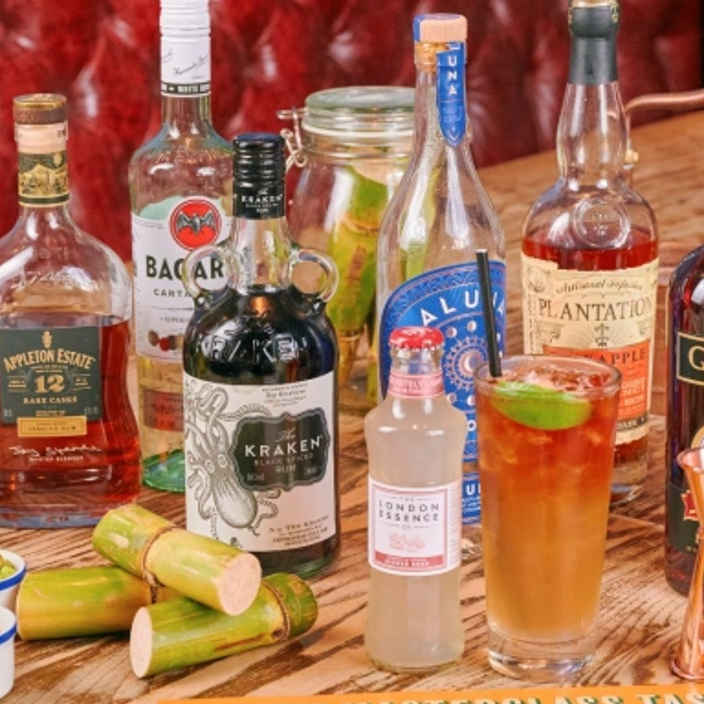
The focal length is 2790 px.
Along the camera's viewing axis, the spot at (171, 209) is 179.1 cm out.
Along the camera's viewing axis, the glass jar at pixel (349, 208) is 193.4 cm out.
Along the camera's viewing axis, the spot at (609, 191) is 175.6 cm out.
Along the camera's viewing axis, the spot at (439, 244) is 174.0 cm out.
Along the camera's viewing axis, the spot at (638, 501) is 183.8 cm out.
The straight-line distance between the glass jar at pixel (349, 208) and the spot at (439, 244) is 20.6 cm.
